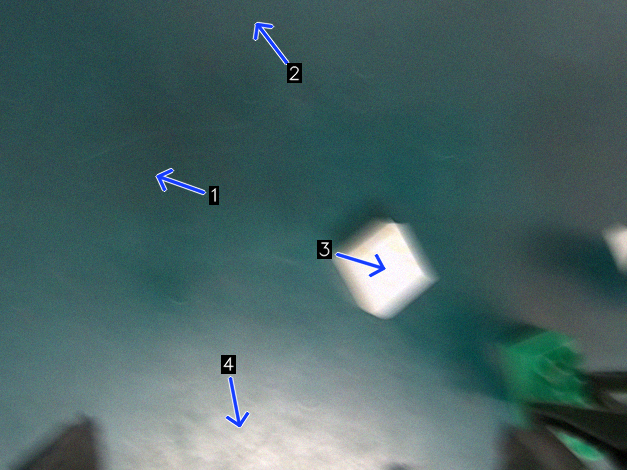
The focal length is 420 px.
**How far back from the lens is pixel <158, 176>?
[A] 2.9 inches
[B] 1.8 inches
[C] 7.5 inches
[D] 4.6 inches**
C

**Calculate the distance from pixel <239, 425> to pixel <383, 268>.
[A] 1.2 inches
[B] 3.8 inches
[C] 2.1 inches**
B

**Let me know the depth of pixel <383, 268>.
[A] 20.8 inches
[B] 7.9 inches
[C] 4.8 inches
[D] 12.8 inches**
B

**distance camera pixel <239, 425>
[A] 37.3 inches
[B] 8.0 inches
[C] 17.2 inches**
B

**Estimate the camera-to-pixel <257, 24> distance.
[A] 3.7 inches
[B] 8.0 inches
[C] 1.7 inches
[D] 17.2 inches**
B

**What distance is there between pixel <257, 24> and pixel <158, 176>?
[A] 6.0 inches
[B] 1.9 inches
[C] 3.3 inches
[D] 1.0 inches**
C

